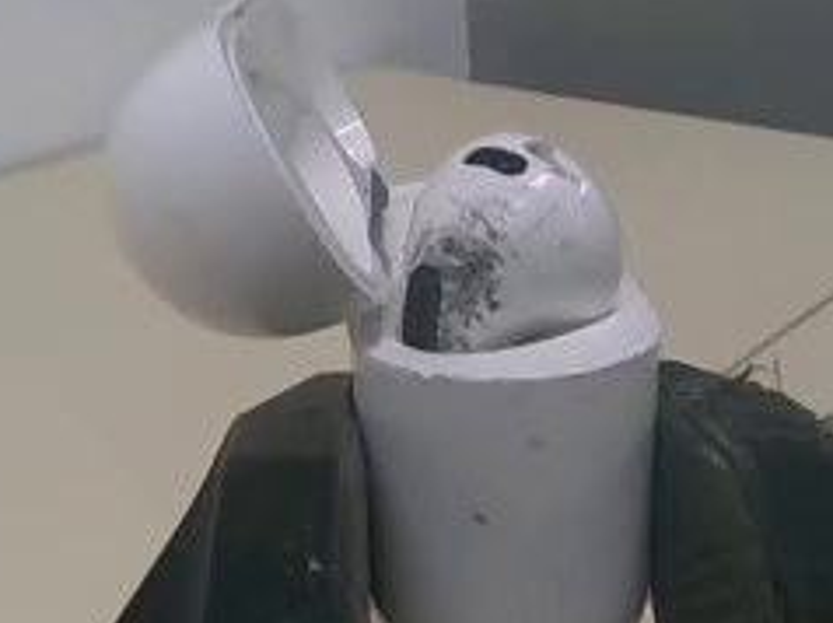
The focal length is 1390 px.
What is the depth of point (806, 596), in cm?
6.7
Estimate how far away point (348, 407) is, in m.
0.085
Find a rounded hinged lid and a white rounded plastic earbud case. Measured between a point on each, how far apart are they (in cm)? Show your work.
Rounded hinged lid: pixel (250, 197), depth ≈ 7.8 cm
White rounded plastic earbud case: pixel (509, 456), depth ≈ 8.0 cm
Offset across the image ≈ 2.1 cm
Depth offset = 8.0 − 7.8 = 0.2 cm
Straight-line distance = √(offset across the image² + depth offset²) = √(2.1² + 0.2²) = 2.1 cm
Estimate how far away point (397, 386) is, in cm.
8.1
